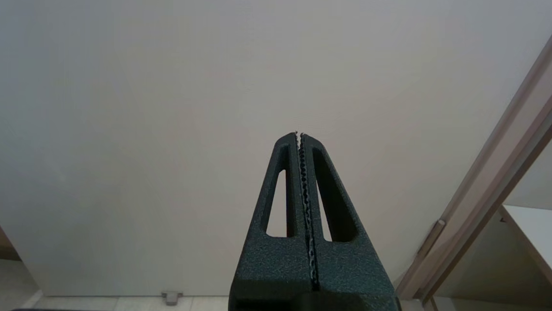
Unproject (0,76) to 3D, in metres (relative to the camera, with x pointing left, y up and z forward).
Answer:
(0.400, 0.114, 0.437)

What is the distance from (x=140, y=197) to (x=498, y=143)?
64.7 centimetres

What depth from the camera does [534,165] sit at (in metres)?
0.546

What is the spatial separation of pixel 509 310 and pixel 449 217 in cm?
37.8

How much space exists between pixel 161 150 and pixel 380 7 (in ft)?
1.299

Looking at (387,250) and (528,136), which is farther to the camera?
(387,250)

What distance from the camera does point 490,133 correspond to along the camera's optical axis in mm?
536

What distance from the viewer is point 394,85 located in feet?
1.561

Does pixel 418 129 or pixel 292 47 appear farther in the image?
pixel 418 129

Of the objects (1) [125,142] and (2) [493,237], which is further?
(2) [493,237]

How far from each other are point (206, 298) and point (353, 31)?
717 millimetres

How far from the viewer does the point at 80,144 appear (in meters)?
0.509

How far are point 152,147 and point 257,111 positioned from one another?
0.190 meters

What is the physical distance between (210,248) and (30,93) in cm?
44.1

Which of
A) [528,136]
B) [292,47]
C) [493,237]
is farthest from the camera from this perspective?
[493,237]

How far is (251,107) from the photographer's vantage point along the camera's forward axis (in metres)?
0.487

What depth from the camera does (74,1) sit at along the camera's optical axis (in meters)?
0.386

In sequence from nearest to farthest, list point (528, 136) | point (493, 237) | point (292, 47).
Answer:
point (292, 47) → point (528, 136) → point (493, 237)

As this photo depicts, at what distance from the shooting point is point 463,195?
0.612m

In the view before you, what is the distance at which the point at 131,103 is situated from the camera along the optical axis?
0.471 metres

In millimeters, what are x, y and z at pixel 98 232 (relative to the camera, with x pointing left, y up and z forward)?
(373, -162, 636)

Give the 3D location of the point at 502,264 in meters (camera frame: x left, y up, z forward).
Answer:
(-0.512, -0.247, 0.710)

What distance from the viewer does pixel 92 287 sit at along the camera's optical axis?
2.483 feet
